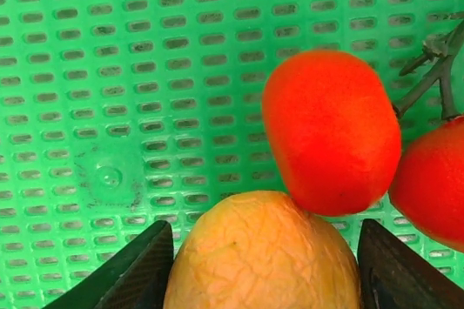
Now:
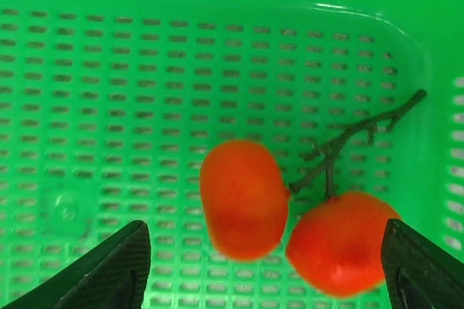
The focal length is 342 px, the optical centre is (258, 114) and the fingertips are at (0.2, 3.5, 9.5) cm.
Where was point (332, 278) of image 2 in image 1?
out of view
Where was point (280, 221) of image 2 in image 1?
[392, 153]
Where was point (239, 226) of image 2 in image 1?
[334, 166]
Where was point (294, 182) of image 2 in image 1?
[397, 101]
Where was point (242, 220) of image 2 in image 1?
[335, 155]
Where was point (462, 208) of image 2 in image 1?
out of view
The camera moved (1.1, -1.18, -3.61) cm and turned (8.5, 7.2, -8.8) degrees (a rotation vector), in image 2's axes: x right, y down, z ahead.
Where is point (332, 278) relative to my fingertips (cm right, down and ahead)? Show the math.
Match in image 1: out of view, so can't triangulate
Estimated depth ≈ 11.5 cm
Right of the camera = (x - centre x) · depth / focal length = (332 - 258) · 11.5 / 342 = 2.5 cm
Down from the camera = (y - centre y) · depth / focal length = (278 - 114) · 11.5 / 342 = 5.5 cm
From the fingertips = (right, down, depth) - fingertips = (2.5, 5.5, 11.5) - (0.2, 3.5, 9.5) = (2.3, 2.0, 2.0) cm
Would the fingertips close on that exact spot? no
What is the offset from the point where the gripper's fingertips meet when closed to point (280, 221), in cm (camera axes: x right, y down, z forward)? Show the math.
Match in image 1: (392, 153)
Lens distortion: small
Without the rotation = (392, 153) rotated by (-8.5, -7.2, 8.8) degrees = (337, 220)
Parallax in x = 337 - 280 = 57 px
Pixels from centre = 337 - 258 = 79 px
Depth = (focal length · move right - pixels from centre · move ahead) / parallax = (342 · 1.1 - 79 · (-3.61)) / 57 = (376.2 - (-285.19)) / 57 = 661.39 / 57 = 11.6 cm
Right of the camera = (x - centre x) · depth / focal length = (280 - 258) · 11.6 / 342 = 0.7 cm
Down from the camera = (y - centre y) · depth / focal length = (221 - 114) · 11.6 / 342 = 3.6 cm
From the fingertips = (right, down, depth) - fingertips = (0.7, 3.6, 11.6) - (0.2, 3.5, 9.5) = (0.5, 0.1, 2.1) cm
Would the fingertips close on that exact spot? no
